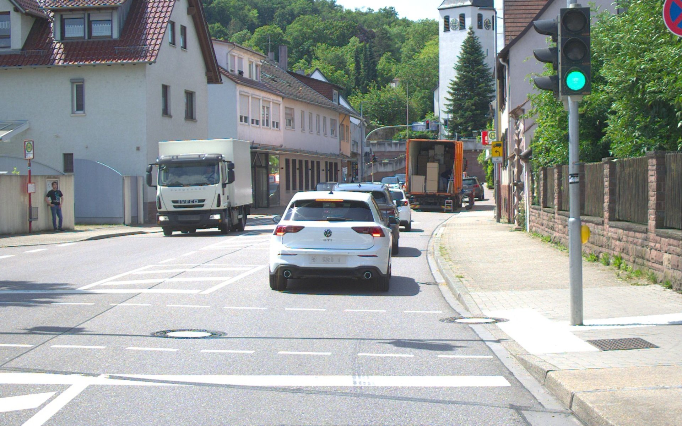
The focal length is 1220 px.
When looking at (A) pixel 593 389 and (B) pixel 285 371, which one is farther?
(B) pixel 285 371

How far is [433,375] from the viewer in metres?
9.78

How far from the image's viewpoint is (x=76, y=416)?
26.0 ft

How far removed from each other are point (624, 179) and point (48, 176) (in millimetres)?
25412

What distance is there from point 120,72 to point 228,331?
132 ft

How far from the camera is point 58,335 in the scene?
12.2 meters

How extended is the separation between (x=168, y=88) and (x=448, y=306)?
38.6m

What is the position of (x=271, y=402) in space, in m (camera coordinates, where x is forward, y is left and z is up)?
(8.53, 0.47, -1.35)

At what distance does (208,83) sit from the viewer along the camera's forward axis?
58.4m

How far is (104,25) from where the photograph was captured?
2065 inches

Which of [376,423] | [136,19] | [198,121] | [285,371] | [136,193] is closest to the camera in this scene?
[376,423]

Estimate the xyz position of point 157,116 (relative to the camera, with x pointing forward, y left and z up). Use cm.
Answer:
(5147, 765, 387)

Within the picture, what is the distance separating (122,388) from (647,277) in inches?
408

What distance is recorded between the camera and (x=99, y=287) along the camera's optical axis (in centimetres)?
1772

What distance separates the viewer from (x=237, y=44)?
66748mm

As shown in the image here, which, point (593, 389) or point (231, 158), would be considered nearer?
point (593, 389)

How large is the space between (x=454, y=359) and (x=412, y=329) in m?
2.14

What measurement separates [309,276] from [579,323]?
5164 millimetres

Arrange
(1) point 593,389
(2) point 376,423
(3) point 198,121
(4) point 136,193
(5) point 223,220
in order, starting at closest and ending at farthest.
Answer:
(2) point 376,423, (1) point 593,389, (5) point 223,220, (4) point 136,193, (3) point 198,121

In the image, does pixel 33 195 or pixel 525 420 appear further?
pixel 33 195

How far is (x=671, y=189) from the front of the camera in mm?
16866

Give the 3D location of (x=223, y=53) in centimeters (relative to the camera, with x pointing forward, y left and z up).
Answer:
(5942, 560, 753)

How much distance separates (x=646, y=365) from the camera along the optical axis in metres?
9.52
